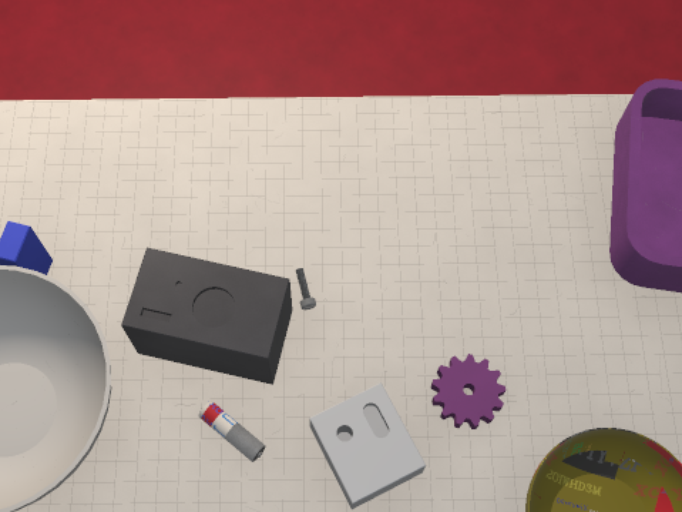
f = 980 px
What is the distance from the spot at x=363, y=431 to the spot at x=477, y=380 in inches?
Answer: 3.6 inches
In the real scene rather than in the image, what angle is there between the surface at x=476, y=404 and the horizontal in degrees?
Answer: 0°
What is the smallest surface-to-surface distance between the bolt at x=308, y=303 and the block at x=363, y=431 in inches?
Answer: 3.0 inches
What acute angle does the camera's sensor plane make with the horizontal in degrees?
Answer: 23°
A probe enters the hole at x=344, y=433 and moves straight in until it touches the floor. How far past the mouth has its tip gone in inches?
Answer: 0.8 inches
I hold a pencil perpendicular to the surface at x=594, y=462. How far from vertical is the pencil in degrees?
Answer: 39°
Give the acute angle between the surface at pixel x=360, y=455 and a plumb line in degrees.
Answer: 90°
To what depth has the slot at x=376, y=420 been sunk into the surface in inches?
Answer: 0.3 inches
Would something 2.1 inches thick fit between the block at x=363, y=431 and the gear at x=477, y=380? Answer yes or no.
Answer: no
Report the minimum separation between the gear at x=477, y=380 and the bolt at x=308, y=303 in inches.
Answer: 3.9 inches
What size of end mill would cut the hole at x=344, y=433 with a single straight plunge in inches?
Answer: 0.4 inches
